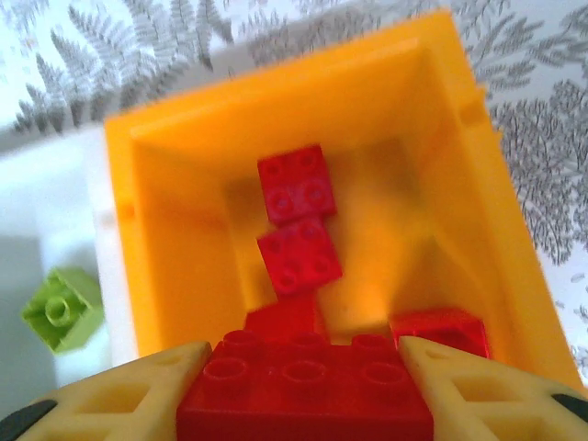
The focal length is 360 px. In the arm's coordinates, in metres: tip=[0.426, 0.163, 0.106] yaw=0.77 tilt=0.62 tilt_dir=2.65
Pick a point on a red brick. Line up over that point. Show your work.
Red brick: pixel (303, 404)
Spot straight below the gripper: (301, 356)
Offset right in the image ≈ 0.006 m
Offset up in the image ≈ -0.001 m
Image right, in the arm's axes = (cos(yaw), sin(yaw)) = (cos(0.77), sin(0.77)) = (0.718, 0.696)
Image up, in the arm's axes = (-sin(yaw), cos(yaw)) = (-0.696, 0.718)
Move = offset right × image right + offset up × image up = 0.006 × (0.718, 0.696) + (-0.001) × (-0.696, 0.718) = (0.005, 0.003) m
New position = tip + move = (0.426, 0.163) + (0.005, 0.003) = (0.431, 0.166) m
Length of the move = √(0.005² + 0.003²) = 0.006 m
Lined up before moving (within 0.02 m)? 0.006 < 0.02, so yes
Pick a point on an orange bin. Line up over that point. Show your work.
Orange bin: pixel (175, 231)
Spot straight below the gripper: (301, 356)
Offset right in the image ≈ -0.053 m
Offset up in the image ≈ 0.039 m
Image right, in the arm's axes = (cos(yaw), sin(yaw)) = (cos(0.77), sin(0.77)) = (0.718, 0.696)
Image up, in the arm's axes = (-sin(yaw), cos(yaw)) = (-0.696, 0.718)
Move = offset right × image right + offset up × image up = -0.053 × (0.718, 0.696) + 0.039 × (-0.696, 0.718) = (-0.065, -0.009) m
New position = tip + move = (0.426, 0.163) + (-0.065, -0.009) = (0.361, 0.154) m
Length of the move = √((-0.065)² + (-0.009)²) = 0.066 m
Lined up before moving (within 0.02 m)? 0.066 ≥ 0.02, so no
